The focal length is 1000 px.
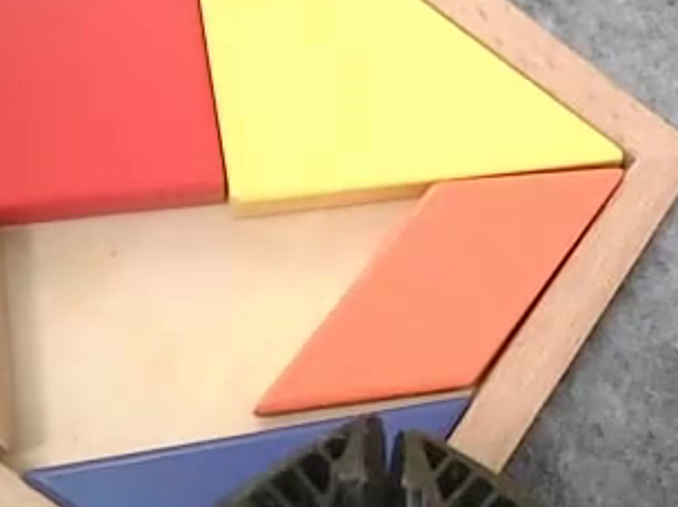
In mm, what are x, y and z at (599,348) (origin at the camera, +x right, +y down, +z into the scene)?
(46, 17, 175)

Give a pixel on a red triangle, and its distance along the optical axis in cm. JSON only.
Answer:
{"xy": [25, 72], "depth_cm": 16.5}

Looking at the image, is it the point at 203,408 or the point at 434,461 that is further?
the point at 203,408

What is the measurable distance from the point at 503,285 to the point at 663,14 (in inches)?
2.77

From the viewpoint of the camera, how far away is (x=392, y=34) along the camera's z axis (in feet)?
0.573

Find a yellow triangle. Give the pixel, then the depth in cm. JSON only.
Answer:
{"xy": [336, 52], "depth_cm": 17.2}

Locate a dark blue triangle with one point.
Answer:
(212, 496)

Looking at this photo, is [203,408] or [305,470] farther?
[203,408]

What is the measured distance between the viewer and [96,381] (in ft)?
0.530

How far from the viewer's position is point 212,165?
0.165 meters

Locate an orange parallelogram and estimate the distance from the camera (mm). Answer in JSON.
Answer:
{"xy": [434, 292], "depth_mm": 164}

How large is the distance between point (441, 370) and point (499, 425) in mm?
13

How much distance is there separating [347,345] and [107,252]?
1.62 inches

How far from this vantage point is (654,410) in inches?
6.81

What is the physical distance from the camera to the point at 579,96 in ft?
0.580

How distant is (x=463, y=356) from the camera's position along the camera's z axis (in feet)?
0.532

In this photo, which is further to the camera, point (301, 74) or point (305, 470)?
point (301, 74)

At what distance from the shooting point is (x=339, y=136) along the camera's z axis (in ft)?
0.554

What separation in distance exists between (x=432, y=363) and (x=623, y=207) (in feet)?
0.148

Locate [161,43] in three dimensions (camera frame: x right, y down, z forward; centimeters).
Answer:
(-2.8, -3.4, 16.9)

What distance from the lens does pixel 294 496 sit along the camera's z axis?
0.119 m
